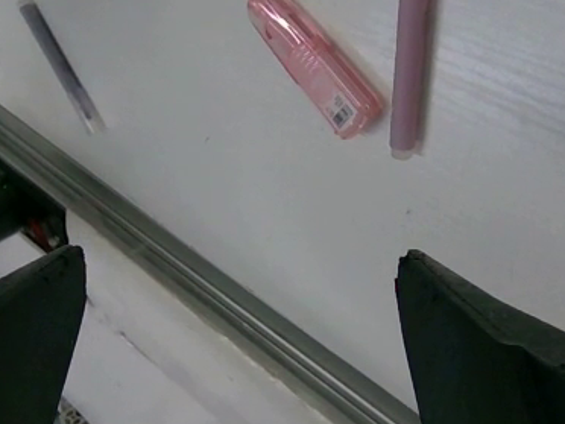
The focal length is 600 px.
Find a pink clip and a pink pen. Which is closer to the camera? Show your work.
Pink clip: at (313, 61), depth ≈ 27.7 cm
Pink pen: at (416, 6), depth ≈ 23.1 cm
Compare the depths: 23.1 < 27.7
Closer: pink pen
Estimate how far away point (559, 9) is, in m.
0.20
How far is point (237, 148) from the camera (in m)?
0.36
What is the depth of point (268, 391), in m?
0.46
